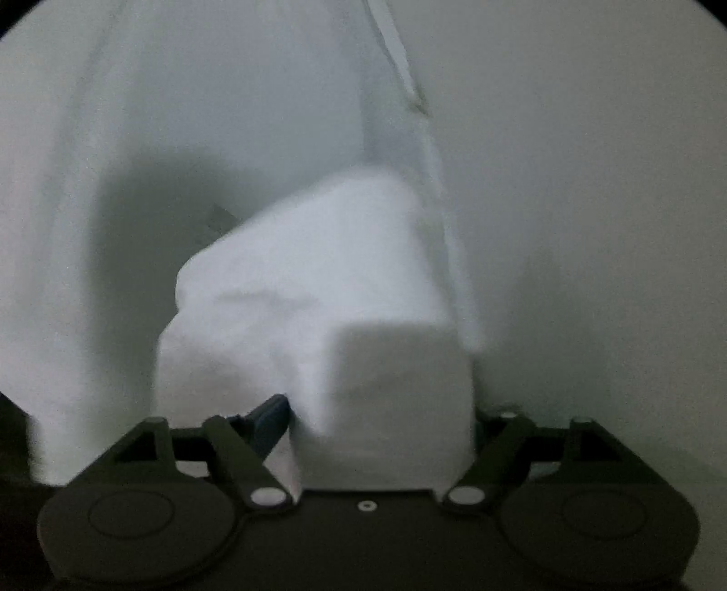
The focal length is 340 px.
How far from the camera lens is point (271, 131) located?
11.37 inches

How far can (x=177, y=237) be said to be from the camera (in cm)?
31.3

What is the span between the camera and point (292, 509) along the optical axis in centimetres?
5.1

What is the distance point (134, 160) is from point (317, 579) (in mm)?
402

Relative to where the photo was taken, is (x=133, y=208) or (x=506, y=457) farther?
(x=133, y=208)

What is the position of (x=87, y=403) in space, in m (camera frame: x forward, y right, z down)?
(0.395, -0.467, 0.145)

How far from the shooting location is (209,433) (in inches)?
3.22

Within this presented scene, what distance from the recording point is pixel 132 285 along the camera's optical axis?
1.061ft

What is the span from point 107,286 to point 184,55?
11.10 inches

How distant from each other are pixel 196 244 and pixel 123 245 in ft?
0.318

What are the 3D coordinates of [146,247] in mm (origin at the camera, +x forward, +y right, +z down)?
(309, -250, -76)

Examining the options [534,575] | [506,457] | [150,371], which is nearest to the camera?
[534,575]

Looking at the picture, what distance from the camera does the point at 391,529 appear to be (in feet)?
0.152

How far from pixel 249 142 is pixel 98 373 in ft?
1.297

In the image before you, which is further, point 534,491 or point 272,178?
point 272,178

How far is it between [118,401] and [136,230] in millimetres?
278

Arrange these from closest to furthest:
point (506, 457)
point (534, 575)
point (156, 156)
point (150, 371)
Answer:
point (534, 575) → point (506, 457) → point (156, 156) → point (150, 371)

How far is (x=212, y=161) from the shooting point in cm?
29.0

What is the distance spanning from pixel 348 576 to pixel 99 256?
0.427 metres

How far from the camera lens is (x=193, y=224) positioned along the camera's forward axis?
311 millimetres

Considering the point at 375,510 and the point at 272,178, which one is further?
the point at 272,178

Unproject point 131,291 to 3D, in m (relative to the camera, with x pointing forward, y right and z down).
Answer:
(0.327, -0.285, -0.028)

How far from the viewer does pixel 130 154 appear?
268 mm
